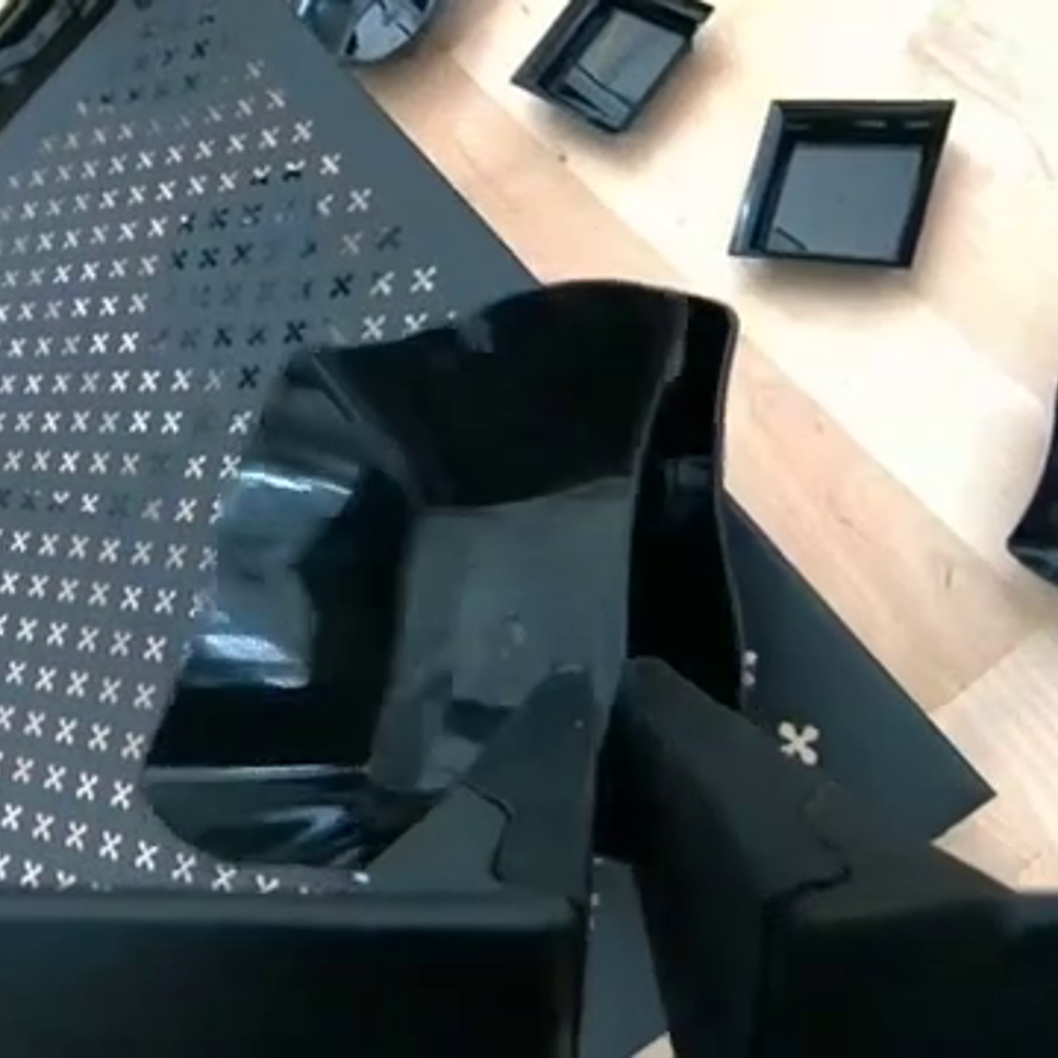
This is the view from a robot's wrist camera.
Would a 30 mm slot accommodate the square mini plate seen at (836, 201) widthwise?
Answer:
No.
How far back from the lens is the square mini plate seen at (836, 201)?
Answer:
329 mm.
